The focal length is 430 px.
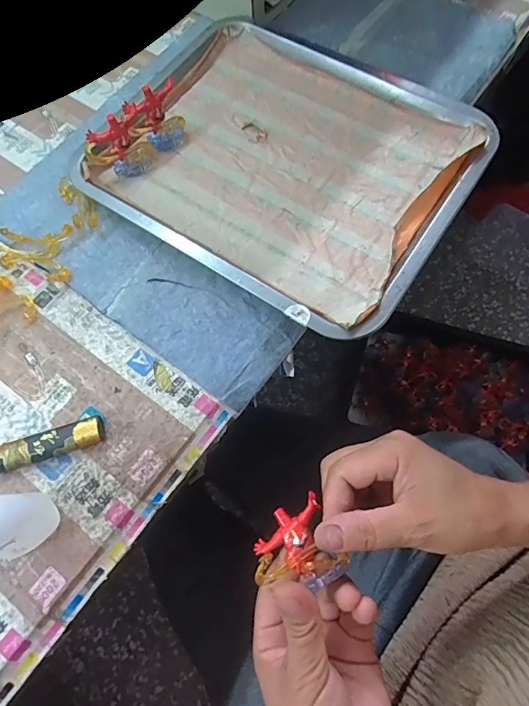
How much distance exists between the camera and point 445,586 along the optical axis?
35.2cm

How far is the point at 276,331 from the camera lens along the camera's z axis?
1.115 feet

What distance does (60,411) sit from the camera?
32.4 cm

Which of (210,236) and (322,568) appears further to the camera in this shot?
(210,236)

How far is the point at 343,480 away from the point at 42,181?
1.232 ft

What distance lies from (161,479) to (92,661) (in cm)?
81.0

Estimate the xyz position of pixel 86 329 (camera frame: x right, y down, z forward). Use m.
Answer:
(-0.142, -0.019, 0.347)

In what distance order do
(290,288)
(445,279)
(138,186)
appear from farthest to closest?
(445,279) → (138,186) → (290,288)

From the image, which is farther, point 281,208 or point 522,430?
point 522,430

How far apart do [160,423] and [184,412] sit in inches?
0.75

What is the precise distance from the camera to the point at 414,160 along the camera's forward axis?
0.394m

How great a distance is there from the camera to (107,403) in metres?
0.324

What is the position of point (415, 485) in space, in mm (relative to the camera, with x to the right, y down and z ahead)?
(88, 77, 254)

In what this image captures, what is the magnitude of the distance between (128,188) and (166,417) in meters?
0.215

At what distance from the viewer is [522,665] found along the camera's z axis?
269 mm

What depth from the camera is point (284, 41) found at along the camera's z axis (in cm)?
43.1

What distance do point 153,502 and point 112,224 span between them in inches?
9.31

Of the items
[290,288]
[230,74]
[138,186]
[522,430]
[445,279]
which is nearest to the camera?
[290,288]

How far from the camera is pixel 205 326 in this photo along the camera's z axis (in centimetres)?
34.3

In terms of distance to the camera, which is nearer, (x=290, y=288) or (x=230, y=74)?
(x=290, y=288)

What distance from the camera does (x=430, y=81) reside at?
43.3 cm

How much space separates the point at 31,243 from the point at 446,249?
1.060m

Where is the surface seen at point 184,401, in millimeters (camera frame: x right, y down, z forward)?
(-59, 36, 323)
